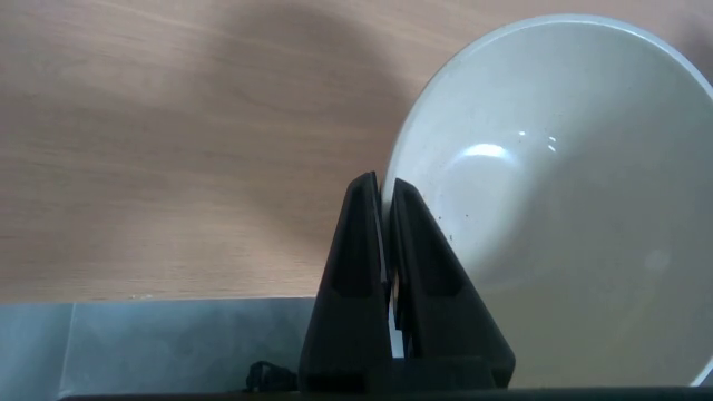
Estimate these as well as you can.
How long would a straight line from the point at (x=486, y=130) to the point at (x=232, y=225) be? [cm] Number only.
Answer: 13.6
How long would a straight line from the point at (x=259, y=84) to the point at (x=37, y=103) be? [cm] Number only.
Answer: 10.3
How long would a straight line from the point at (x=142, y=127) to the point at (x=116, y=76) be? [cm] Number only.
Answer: 2.9
